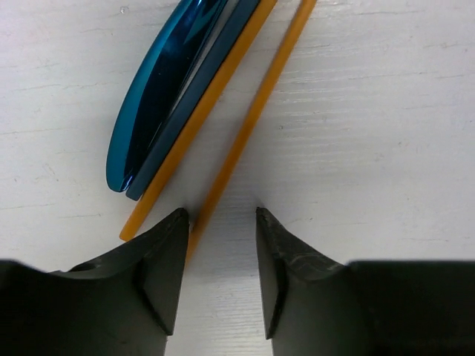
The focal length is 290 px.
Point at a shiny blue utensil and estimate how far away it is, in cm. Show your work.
Pixel: (168, 62)
Edges: (134, 77), (176, 98)
Span in the image = √((176 - 134)² + (98 - 77)²) = 47 px
Actual span ≈ 1.7 cm
Depth = focal length × actual span / span in the image = 290 × 1.7 / 47 = 10.5 cm
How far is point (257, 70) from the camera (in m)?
0.11
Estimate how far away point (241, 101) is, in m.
0.12
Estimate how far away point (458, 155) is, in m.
0.13
